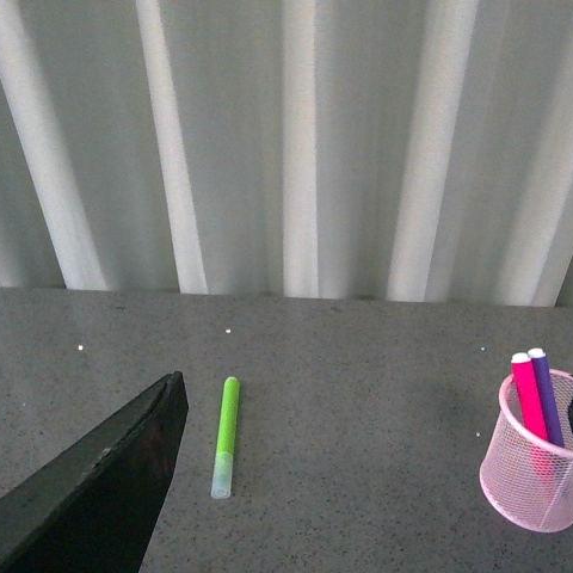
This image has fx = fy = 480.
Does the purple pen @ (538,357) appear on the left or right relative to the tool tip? right
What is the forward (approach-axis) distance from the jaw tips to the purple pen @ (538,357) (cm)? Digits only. 22.1
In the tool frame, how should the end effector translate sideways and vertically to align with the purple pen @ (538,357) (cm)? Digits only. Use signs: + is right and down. (15.6, 16.2)
